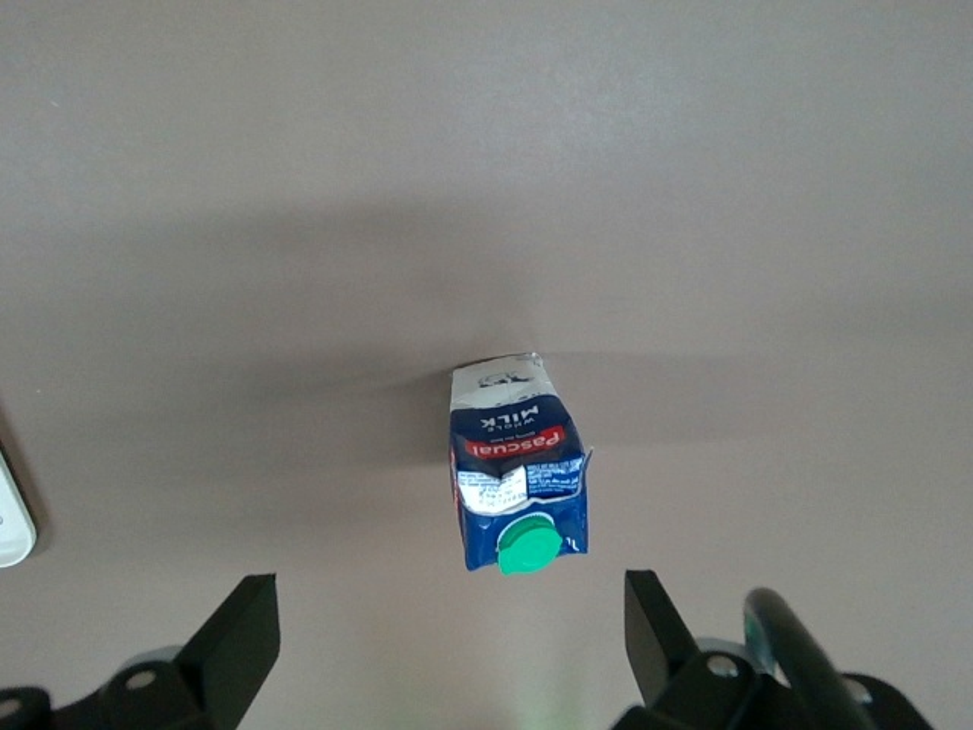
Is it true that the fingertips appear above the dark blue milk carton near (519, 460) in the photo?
No.

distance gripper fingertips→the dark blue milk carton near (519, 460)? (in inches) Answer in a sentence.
The fingertips are 5.8 inches from the dark blue milk carton.

